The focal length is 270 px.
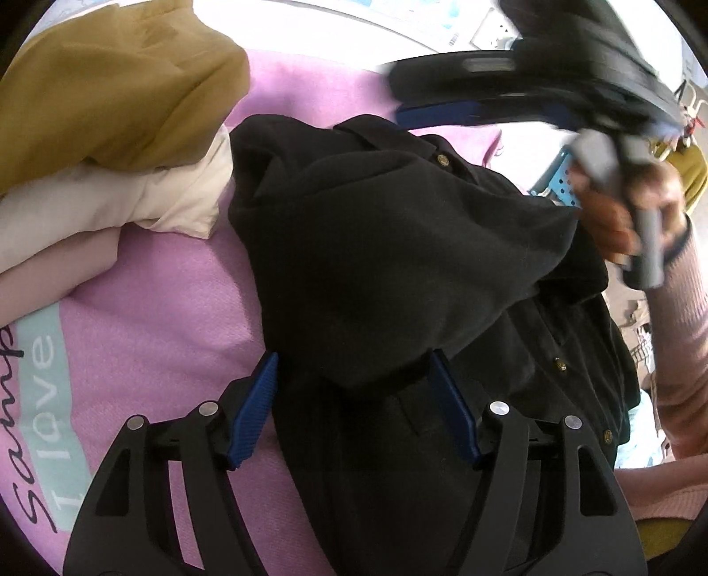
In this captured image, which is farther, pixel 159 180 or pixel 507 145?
pixel 507 145

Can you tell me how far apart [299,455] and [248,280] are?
9.2 centimetres

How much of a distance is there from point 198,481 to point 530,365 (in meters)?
0.199

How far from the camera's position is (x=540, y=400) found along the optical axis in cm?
14.2

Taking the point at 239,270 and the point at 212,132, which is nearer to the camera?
the point at 212,132

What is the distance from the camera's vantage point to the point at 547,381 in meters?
0.155

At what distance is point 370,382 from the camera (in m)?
0.109

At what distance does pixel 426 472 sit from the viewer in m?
0.100

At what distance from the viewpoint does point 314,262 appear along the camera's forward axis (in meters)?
0.114

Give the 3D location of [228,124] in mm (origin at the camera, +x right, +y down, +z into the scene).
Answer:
(-137, -180, 241)

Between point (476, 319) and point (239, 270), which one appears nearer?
point (476, 319)

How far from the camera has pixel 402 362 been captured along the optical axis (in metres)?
0.109

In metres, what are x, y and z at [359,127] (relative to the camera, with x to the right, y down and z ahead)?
(0.006, -0.172, 0.259)

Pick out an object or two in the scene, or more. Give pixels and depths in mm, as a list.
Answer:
- black coat (398, 248): 112 mm

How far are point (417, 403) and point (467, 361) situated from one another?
0.046 metres

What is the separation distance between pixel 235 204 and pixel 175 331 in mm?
72

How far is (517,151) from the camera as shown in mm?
542

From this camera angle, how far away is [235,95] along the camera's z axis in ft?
0.333
